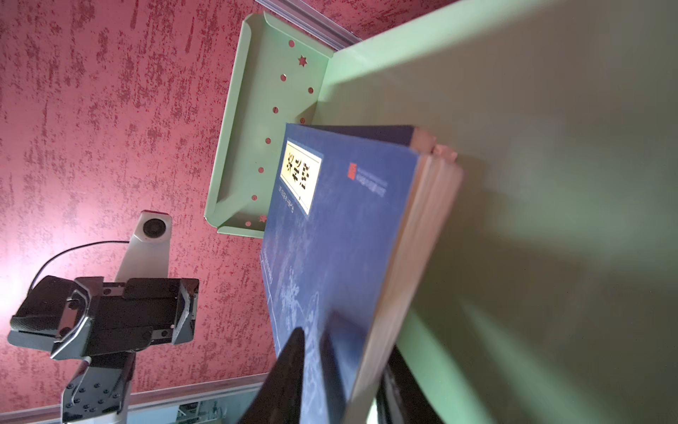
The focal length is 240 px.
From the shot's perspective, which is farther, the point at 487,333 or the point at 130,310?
the point at 130,310

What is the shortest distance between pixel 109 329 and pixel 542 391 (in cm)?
34.2

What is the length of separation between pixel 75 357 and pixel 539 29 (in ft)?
1.232

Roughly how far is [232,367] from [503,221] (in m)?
0.939

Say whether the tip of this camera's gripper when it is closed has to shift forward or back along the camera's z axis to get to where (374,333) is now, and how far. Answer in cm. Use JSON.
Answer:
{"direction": "back", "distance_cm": 2.9}

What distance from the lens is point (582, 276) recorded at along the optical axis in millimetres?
67

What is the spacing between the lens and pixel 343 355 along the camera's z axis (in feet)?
0.243

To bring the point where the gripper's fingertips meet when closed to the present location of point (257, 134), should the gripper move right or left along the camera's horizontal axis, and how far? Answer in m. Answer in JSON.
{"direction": "left", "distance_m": 0.078}

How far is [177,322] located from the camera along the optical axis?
0.266 m

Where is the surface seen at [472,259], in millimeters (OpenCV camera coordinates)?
(55, 20, 95)

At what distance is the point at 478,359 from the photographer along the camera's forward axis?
89mm

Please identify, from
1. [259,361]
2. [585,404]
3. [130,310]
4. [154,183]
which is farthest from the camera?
[259,361]

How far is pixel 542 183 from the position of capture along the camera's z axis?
0.077 m

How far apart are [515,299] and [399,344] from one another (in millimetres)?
62

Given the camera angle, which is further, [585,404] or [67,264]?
[67,264]

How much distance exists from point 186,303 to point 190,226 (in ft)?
1.277

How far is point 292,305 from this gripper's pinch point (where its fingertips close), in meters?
0.038

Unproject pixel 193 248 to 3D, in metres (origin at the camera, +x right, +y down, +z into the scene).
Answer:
(-0.362, 0.101, 0.610)

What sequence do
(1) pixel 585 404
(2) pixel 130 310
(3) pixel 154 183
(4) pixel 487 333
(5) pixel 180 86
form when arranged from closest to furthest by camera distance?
(1) pixel 585 404 < (4) pixel 487 333 < (2) pixel 130 310 < (5) pixel 180 86 < (3) pixel 154 183

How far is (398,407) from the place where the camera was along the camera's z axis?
61 mm

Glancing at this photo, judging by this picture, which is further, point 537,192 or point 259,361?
point 259,361

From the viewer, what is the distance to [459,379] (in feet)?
0.309

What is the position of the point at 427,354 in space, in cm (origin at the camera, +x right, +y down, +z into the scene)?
(4.2, 6.3, 10.8)

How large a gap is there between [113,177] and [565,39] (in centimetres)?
68.2

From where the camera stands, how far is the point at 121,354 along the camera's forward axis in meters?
0.306

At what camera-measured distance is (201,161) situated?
21.91 inches

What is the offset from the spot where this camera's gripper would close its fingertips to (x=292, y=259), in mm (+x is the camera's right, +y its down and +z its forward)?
(-24, -21, 46)
